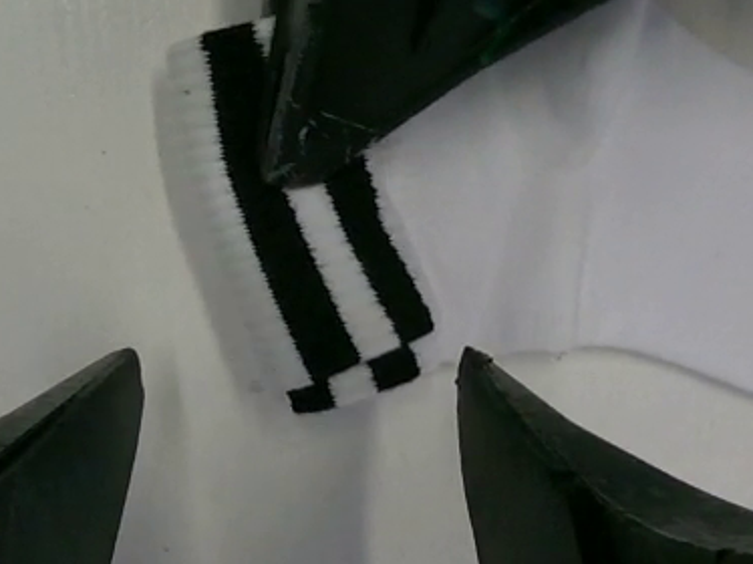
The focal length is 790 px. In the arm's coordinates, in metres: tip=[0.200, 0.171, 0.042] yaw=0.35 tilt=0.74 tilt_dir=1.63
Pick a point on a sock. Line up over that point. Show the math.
Sock: pixel (627, 192)
Going straight down, the gripper lands at: (275, 343)
Gap right in the picture ~ 0.095 m
Gap up in the picture ~ 0.029 m
Picture right, in the arm's axes = (cos(yaw), sin(yaw)) = (cos(0.35), sin(0.35)) = (0.939, 0.343)
Picture up, in the arm's axes = (-sin(yaw), cos(yaw)) = (-0.343, 0.939)
Move = gap right * picture right + gap up * picture up = 0.095 * (0.939, 0.343) + 0.029 * (-0.343, 0.939) = (0.079, 0.060) m
Target = tip + move = (0.200, 0.171) + (0.079, 0.060) = (0.279, 0.231) m
Length of the move = sqrt(0.079**2 + 0.060**2) = 0.099 m
Lined up before moving (within 0.02 m)? 0.099 >= 0.02, so no
